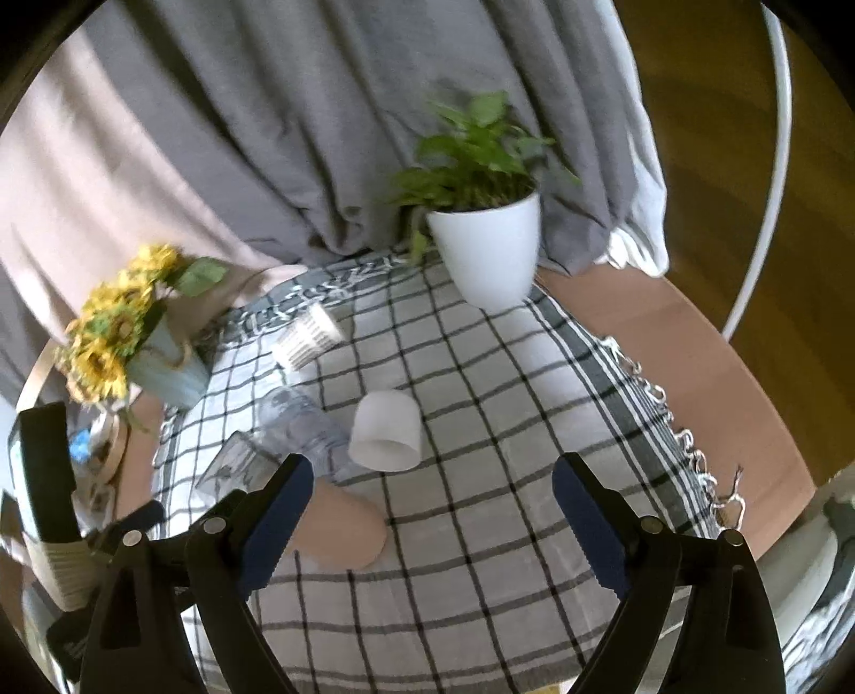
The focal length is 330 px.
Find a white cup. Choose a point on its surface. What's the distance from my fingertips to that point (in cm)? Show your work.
Where the fingertips would meet: at (433, 456), depth ≈ 12.9 cm
White cup: at (387, 423), depth ≈ 29.1 cm
Ahead = object depth - fingertip depth = 29.1 - 12.9 = 16.2 cm
Right of the fingertips ≈ -4.0 cm
Down from the fingertips ≈ 1.5 cm
Total distance = √(ahead² + right² + down²) = √(16.2² + (-4.0)² + 1.5²) = 16.8 cm
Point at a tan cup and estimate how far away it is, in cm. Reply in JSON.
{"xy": [340, 531], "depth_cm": 22.4}
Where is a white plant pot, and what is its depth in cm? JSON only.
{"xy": [488, 249], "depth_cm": 35.2}
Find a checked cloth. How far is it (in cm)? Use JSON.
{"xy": [482, 593], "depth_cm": 22.7}
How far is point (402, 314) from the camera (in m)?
0.47
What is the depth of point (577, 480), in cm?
8.8
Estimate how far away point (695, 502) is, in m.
0.21
